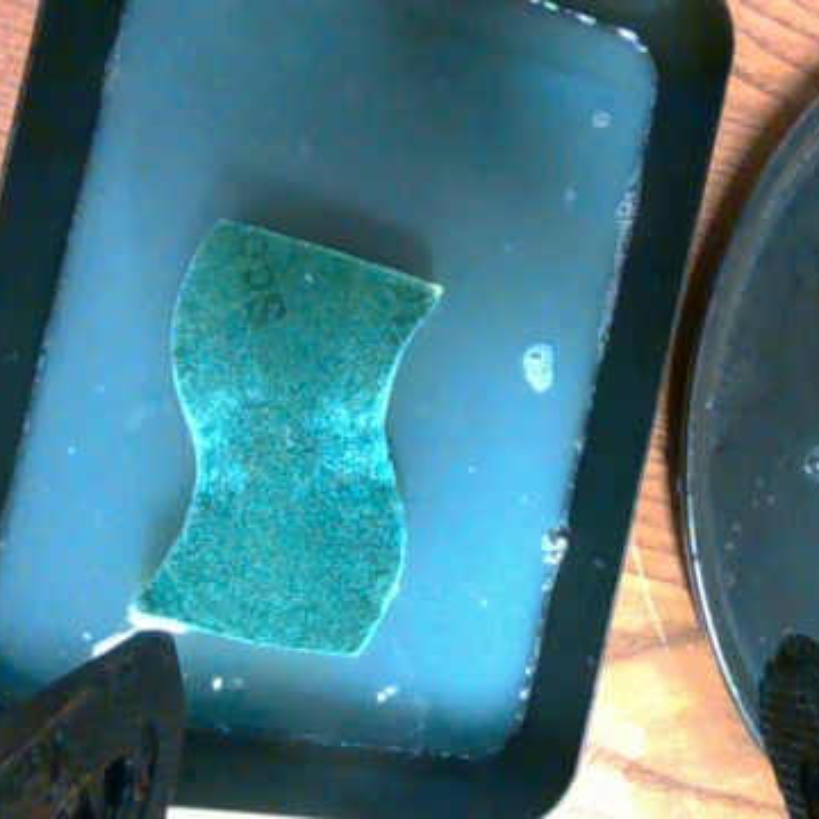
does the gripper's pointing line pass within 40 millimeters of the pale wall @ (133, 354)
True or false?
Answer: I can't find the pale wall in this picture.
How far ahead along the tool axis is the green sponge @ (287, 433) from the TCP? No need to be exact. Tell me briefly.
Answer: Approx. 130 millimeters.
